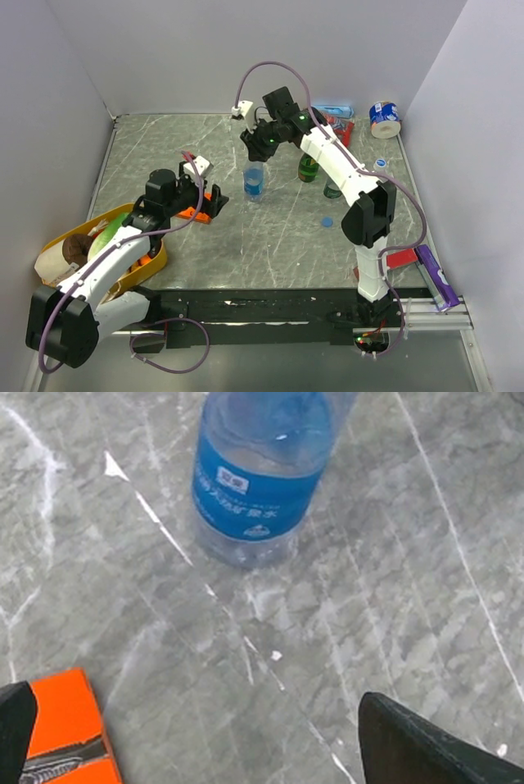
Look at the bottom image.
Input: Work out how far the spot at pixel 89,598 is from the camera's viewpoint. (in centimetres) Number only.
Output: 33.9
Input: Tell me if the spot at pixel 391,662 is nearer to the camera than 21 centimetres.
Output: no
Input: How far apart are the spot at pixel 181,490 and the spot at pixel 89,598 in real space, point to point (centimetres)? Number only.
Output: 9.4
